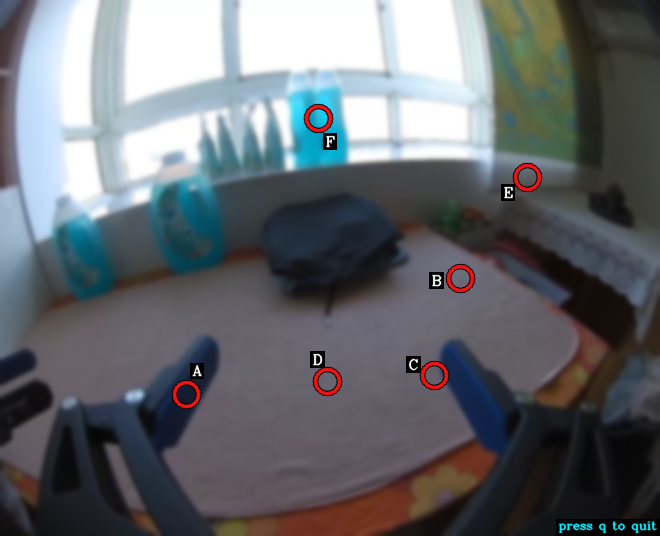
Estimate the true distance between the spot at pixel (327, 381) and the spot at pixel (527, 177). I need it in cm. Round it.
106 cm.
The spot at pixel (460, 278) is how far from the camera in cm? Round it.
47 cm.
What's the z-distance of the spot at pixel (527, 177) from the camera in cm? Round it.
81 cm.
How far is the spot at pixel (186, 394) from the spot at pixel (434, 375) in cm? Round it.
28 cm.
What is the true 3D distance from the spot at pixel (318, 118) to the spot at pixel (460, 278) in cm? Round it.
56 cm.
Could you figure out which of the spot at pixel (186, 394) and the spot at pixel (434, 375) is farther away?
The spot at pixel (434, 375).
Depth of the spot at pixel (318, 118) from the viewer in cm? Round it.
67 cm.
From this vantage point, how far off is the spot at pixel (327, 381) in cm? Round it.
29 cm.
